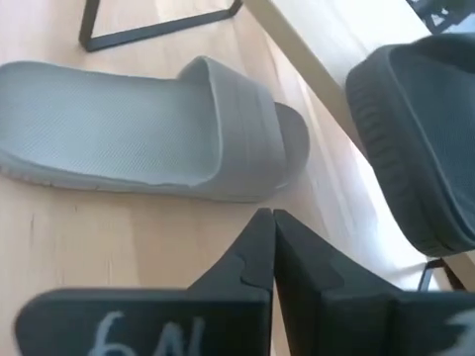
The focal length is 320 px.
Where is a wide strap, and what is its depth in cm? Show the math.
Position in the image: (248, 176)
Opposite edges: (223, 65), (244, 195)
Apparent size = sqrt((244 - 223)**2 + (195 - 65)**2) = 132 px
Real size ~ 10.1 cm
Distance = focal length * real size / apparent size = 320 * 10.1 / 132 = 24.5 cm
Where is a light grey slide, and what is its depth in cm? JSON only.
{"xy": [192, 134], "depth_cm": 24.8}
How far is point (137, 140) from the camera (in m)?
0.226
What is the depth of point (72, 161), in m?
0.197
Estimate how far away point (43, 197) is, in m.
0.198
